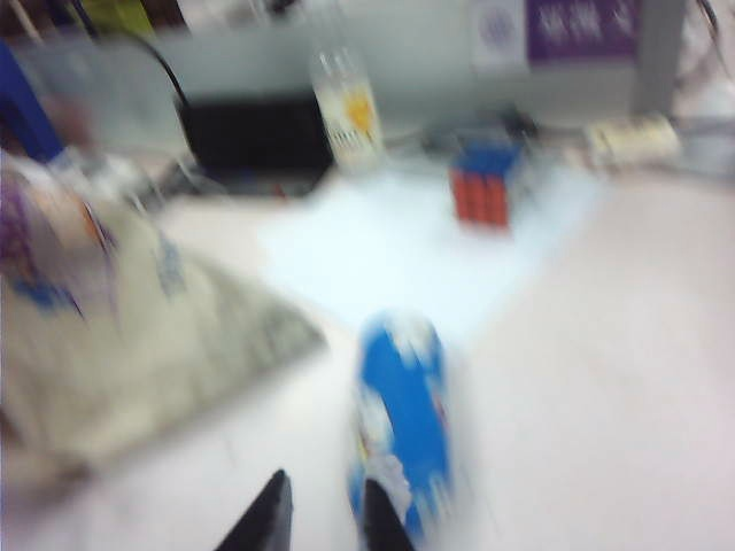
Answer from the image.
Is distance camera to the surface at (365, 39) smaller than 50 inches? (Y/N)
Y
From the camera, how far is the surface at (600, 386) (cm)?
I'd estimate 36.1 centimeters.
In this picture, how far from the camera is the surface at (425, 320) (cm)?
It's about 40.4 centimeters away.
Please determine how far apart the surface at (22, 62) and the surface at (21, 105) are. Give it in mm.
Just about 68 millimeters.
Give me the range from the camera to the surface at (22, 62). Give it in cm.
About 83.6 centimeters.
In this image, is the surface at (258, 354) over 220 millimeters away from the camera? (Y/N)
Y
